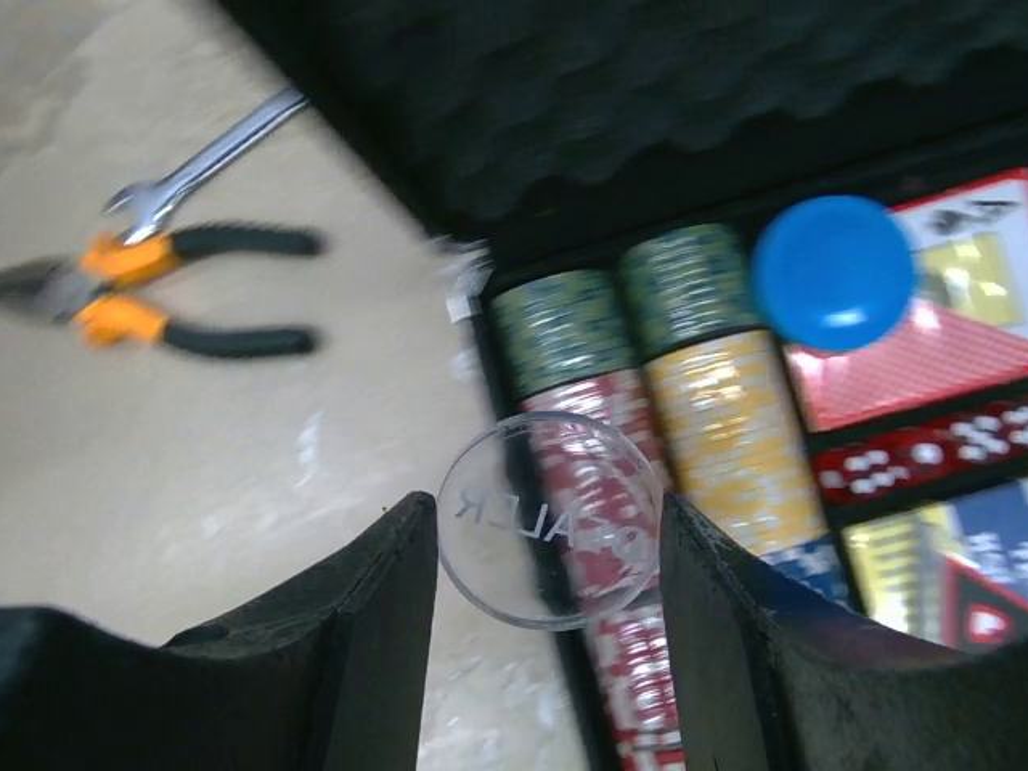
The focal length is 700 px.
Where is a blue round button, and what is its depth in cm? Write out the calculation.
Position in the image: (834, 273)
Opposite edges: (752, 273), (916, 273)
Apparent size = 916 - 752 = 164 px
Real size ≈ 5.1 cm
Distance = focal length × real size / apparent size = 700 × 5.1 / 164 = 21.8 cm
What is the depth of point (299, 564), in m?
0.274
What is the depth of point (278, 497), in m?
0.276
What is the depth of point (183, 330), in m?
0.271
